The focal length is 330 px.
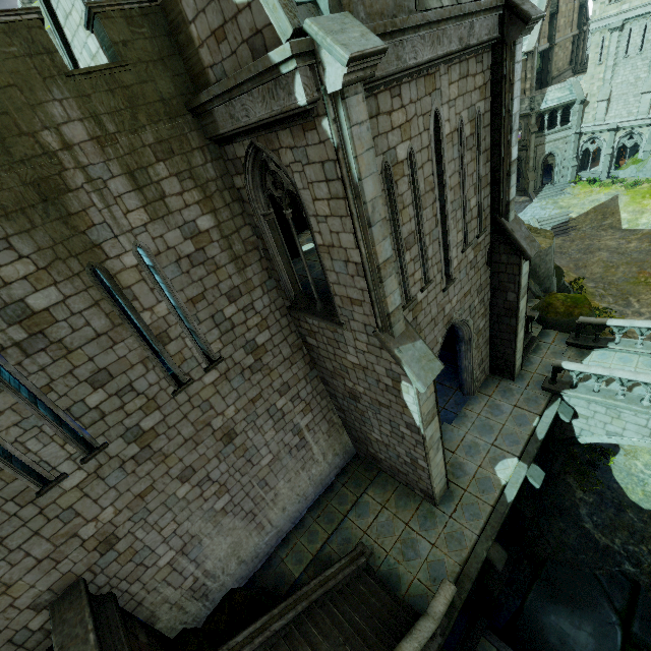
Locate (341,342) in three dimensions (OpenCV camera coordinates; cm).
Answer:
(44, 47, 913)

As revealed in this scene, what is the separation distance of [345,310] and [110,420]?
605cm

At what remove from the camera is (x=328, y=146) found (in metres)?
5.52

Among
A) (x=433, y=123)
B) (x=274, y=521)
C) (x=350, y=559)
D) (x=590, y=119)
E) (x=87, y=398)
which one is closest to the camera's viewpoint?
(x=87, y=398)

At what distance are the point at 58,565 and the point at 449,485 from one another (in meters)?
11.3

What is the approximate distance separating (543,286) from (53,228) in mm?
21993

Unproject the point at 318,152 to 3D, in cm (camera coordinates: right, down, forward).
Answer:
(-12, -305, 573)

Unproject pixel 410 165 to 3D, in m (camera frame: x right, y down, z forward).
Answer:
(1.96, -3.70, 7.52)

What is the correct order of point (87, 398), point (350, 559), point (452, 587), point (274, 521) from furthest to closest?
point (274, 521), point (350, 559), point (452, 587), point (87, 398)

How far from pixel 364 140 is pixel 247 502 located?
10.6 m

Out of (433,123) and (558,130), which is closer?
(433,123)

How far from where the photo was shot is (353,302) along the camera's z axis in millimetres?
7621

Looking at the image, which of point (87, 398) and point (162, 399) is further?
point (162, 399)

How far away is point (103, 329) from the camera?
6.98 metres

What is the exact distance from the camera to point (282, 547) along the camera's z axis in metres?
11.4

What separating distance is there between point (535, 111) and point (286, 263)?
4174 cm

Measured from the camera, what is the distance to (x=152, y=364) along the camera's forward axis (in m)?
7.85

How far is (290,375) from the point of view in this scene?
1079cm

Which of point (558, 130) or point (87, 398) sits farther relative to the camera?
point (558, 130)

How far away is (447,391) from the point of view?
1488 cm

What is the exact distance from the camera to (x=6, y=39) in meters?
5.11

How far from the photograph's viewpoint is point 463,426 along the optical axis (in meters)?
13.3

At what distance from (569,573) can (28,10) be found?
23.2 metres
